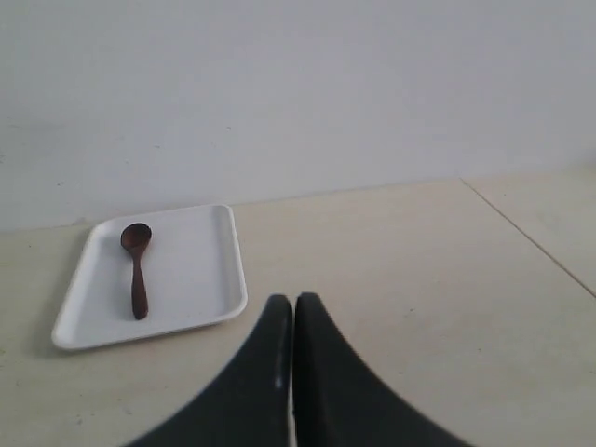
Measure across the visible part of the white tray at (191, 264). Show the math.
True size ≈ 19.5 cm
Opposite edges: (69, 289), (239, 258)
Apparent size = √((239 - 69)² + (289 - 258)²) = 173 px
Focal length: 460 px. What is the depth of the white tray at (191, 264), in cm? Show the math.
Distance = focal length × true size / apparent size = 460 × 19.5 / 173 = 51.8 cm
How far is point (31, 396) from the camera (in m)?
0.409
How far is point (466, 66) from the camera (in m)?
0.639
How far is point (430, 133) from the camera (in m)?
0.689
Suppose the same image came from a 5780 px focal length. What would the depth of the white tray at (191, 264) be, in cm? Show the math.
Distance = focal length × true size / apparent size = 5780 × 19.5 / 173 = 651.5 cm
